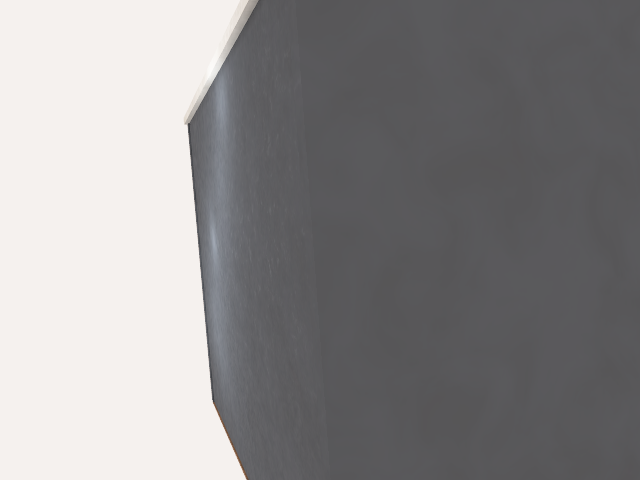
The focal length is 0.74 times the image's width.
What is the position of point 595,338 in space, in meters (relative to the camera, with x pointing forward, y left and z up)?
(2.082, -1.200, -0.429)

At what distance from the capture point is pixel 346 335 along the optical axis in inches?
64.81

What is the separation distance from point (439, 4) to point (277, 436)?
6.631 feet

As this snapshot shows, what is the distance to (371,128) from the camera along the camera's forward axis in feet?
5.420

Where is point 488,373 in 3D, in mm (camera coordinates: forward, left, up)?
(1876, -661, -524)

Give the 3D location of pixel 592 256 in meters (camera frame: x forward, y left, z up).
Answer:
(2.057, -1.173, -0.071)

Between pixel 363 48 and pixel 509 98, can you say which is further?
pixel 509 98

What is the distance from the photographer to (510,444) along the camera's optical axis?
6.330 feet

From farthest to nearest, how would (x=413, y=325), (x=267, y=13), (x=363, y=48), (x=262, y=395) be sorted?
(x=262, y=395) → (x=267, y=13) → (x=413, y=325) → (x=363, y=48)

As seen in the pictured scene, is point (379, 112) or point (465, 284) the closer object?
point (379, 112)

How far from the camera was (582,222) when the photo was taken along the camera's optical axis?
2029 millimetres

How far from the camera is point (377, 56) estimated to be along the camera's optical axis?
1.651 m

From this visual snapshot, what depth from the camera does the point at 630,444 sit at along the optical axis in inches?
86.13

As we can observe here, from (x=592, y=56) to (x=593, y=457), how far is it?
173.4 cm

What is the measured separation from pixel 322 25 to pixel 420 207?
27.82 inches

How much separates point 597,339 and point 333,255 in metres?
1.313

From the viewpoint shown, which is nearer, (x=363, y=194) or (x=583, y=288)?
(x=363, y=194)

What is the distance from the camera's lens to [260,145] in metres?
2.138

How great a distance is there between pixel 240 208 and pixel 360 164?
1173 millimetres

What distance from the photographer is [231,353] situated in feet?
11.120

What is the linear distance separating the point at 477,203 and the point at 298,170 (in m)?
0.700

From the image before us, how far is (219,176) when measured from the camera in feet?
10.448

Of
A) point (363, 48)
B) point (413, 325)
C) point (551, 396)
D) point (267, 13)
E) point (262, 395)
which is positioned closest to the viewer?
point (363, 48)
